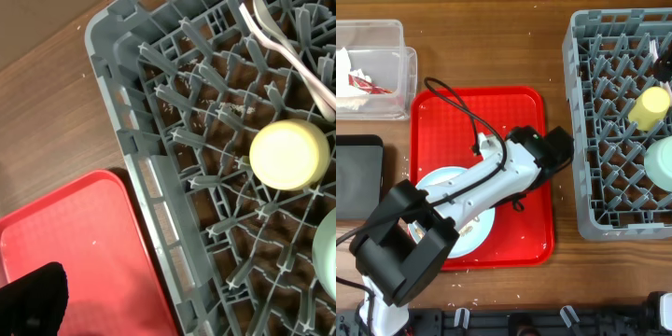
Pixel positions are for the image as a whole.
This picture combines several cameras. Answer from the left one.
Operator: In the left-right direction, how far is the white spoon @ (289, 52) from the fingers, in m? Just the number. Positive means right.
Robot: 0.076
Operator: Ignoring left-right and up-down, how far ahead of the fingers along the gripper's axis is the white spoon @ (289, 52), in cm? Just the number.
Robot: 24.5
